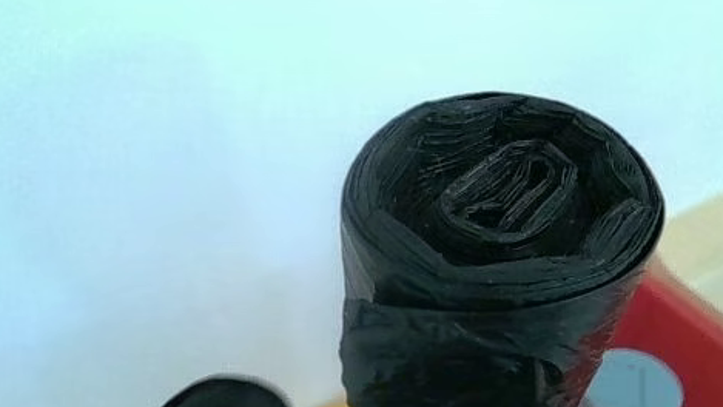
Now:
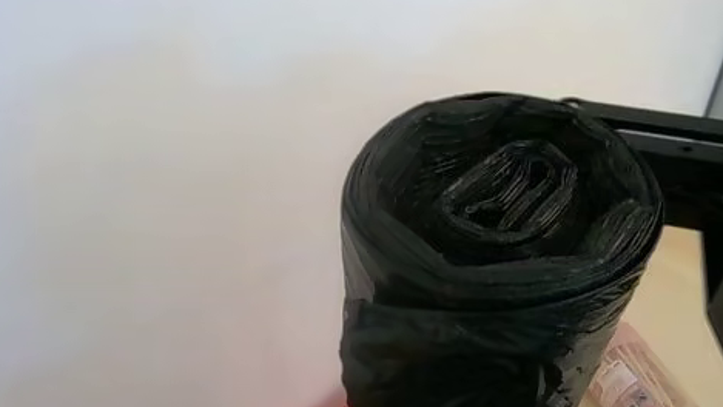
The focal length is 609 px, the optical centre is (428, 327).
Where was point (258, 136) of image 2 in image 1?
[627, 34]
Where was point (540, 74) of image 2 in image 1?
out of view
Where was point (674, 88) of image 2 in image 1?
out of view
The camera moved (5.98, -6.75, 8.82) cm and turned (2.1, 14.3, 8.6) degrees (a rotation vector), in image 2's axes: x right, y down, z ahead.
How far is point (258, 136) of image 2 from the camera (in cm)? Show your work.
In image 1: (627, 34)
Lens distortion: small
With the camera's turn undone = (627, 34) rotated by (-2.1, -14.3, -8.6) degrees = (426, 58)
Shift in x = 426 − 258 = 168 px
Pixels from centre = 426 − 428 = -2 px
Depth = (focal length × move right − pixels from centre × move ahead) / shift = (609 × 5.98 − (-2) × 8.82) / 168 = (3641.82 − (-17.64)) / 168 = 3659.46 / 168 = 21.8 cm
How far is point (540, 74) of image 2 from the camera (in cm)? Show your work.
In image 1: out of view, so can't triangulate
Depth by eye ≈ 35.7 cm
